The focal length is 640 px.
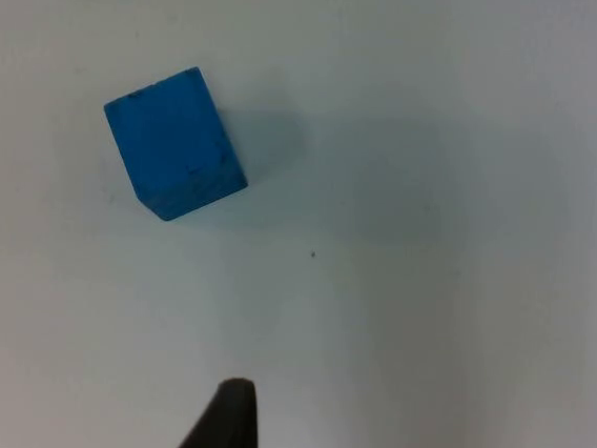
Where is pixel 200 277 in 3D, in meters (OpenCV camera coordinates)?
(-0.051, 0.028, 0.331)

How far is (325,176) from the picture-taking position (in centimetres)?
34.1

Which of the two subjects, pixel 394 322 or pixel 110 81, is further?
pixel 110 81

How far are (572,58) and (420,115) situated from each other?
84 millimetres

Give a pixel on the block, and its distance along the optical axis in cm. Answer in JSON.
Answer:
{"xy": [176, 143], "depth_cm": 29.6}

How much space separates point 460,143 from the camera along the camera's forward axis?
0.340m

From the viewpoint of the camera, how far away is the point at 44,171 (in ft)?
1.149

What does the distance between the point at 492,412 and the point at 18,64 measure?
31.5 centimetres

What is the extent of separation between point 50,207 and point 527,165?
25.2 centimetres

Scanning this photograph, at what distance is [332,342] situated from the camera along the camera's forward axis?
0.319 metres

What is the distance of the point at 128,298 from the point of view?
33.1 centimetres

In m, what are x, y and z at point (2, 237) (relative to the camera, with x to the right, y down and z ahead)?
(-0.159, 0.007, 0.343)

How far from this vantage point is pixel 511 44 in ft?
1.154

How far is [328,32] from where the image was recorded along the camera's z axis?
0.360 m

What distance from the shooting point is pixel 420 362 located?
1.032 feet

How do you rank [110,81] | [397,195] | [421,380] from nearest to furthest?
[421,380] < [397,195] < [110,81]

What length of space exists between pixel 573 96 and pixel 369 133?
4.19 inches

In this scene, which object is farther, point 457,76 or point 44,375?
point 457,76
